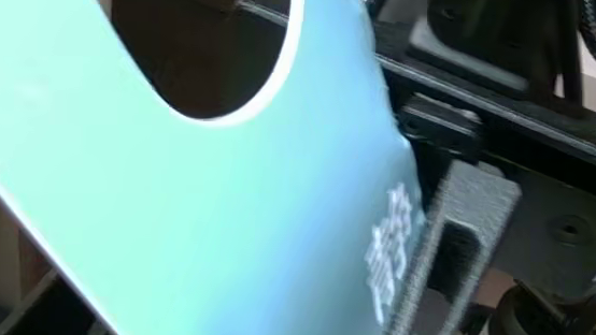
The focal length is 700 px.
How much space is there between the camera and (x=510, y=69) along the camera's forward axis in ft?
0.576

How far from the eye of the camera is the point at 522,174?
16.7 cm

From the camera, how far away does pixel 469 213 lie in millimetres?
153

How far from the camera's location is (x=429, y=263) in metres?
0.150

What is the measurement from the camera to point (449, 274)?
154 millimetres

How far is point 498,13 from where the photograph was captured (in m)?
0.175

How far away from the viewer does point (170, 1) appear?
1.970 m

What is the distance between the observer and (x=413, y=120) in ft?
0.547
